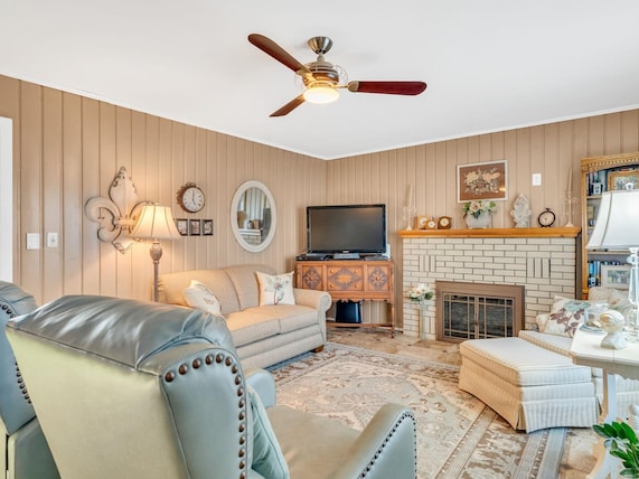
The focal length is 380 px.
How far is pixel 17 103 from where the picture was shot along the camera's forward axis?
2865 mm

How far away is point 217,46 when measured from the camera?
2402 mm

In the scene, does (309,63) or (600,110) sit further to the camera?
(600,110)

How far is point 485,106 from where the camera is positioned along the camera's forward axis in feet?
11.5

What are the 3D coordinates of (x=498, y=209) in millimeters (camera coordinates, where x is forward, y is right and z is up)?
(4280, 2025, 335)

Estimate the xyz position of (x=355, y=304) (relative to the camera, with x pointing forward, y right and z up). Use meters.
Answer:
(4.98, 0.47, -0.85)

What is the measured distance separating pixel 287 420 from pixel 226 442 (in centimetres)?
93

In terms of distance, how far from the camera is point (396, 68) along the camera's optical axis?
8.87 ft

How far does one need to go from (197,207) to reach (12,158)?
5.05 feet

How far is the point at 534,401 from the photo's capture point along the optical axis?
2353 millimetres

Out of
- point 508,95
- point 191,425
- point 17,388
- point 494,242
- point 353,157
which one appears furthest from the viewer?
point 353,157

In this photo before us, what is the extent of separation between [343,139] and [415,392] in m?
3.00

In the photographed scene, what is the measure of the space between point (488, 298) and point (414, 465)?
340 cm

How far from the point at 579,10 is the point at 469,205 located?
2544mm

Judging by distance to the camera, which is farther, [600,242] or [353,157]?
[353,157]

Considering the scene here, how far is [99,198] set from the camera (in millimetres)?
3296

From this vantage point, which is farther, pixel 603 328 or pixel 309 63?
pixel 309 63

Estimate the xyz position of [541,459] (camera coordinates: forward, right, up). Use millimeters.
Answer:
(2079, 1221, -1211)

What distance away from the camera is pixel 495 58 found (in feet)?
8.31

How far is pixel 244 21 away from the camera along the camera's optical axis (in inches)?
84.0

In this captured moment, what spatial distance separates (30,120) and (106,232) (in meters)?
0.99

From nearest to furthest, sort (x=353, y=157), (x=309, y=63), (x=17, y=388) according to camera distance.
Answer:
(x=17, y=388)
(x=309, y=63)
(x=353, y=157)

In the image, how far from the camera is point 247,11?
2.04 m
